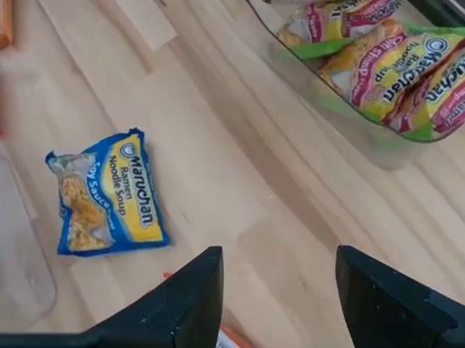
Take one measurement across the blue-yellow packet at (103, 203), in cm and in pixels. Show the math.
Real size ≈ 12.6 cm
Endpoints: (89, 146), (115, 252)
Size in pixels = sqrt((115 - 89)^2 + (252 - 146)^2) = 109 px
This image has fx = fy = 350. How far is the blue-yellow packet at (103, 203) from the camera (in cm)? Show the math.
Distance = focal length * real size / size in pixels = 350 * 12.6 / 109 = 40.5 cm
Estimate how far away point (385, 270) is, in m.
0.087
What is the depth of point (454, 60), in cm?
31.0
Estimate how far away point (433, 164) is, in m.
0.384
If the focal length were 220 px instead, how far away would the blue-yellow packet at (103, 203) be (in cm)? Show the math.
Distance = focal length * real size / size in pixels = 220 * 12.6 / 109 = 25.4 cm
